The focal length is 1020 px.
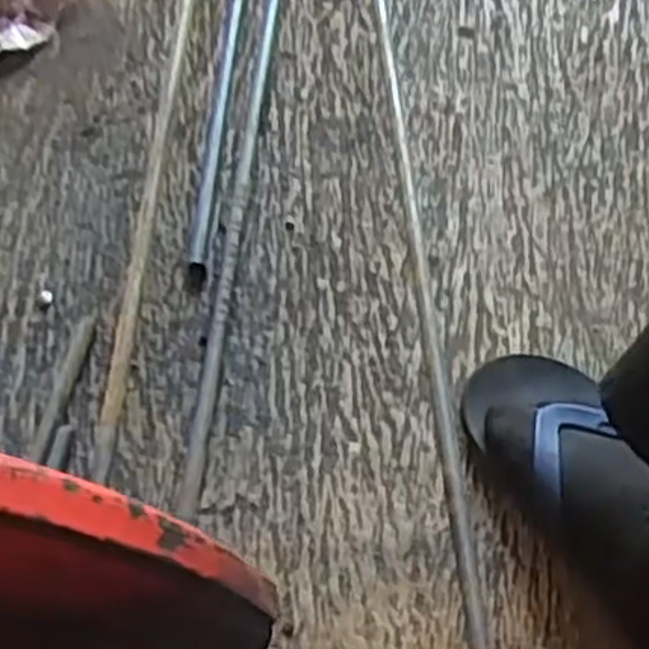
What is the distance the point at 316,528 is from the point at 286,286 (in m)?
0.194

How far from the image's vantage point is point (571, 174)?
80.6cm

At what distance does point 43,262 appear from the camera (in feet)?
2.566

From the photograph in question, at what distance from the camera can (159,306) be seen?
0.753 metres

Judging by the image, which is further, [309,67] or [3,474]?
[309,67]

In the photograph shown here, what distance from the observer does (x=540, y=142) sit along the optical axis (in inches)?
32.49

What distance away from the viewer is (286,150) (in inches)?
32.93

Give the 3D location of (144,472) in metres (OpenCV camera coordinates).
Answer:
(-0.118, 0.100, 0.681)

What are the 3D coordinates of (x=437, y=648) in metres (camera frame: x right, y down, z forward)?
(0.069, 0.199, 0.600)

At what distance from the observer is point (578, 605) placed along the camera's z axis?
0.615 m

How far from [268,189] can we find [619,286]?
27.7 cm

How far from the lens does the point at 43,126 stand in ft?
2.799

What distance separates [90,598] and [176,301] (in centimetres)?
52.4

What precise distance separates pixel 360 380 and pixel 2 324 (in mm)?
258

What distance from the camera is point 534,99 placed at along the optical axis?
2.796ft

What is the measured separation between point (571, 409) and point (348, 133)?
0.310 m

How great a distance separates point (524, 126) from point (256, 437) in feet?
1.134

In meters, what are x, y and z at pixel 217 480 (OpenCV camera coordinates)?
(-0.070, 0.104, 0.674)

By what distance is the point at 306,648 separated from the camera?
0.607m
